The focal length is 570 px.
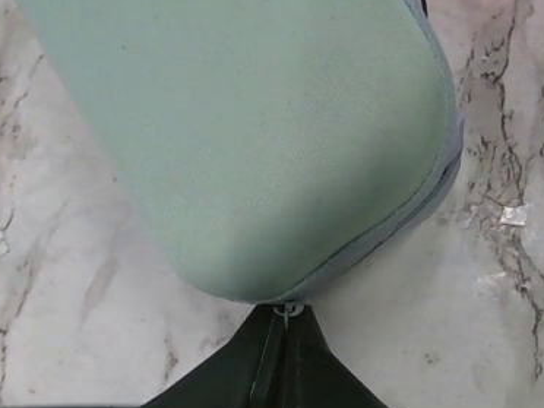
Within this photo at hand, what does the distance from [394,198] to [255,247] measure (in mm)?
26

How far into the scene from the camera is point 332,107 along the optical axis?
9.9 centimetres

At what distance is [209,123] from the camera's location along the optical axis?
0.344 ft

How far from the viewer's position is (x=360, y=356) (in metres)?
0.150

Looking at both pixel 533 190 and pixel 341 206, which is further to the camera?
pixel 533 190

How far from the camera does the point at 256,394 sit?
0.275 ft

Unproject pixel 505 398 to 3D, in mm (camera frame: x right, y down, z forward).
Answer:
(61, 51, 143)

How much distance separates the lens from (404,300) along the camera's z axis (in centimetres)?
15.3

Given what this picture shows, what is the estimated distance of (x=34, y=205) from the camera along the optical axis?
0.172m

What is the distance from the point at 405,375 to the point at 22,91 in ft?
0.463

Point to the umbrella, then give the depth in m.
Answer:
(261,95), 0.102 m

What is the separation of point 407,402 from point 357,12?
0.099m

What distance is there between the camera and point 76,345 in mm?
159

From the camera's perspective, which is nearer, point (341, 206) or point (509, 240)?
point (341, 206)

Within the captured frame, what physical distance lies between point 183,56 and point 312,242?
4.1 centimetres

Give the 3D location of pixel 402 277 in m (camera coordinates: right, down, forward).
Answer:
(0.036, 0.020, 0.154)

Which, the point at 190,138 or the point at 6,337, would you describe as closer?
the point at 190,138

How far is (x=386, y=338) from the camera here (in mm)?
150
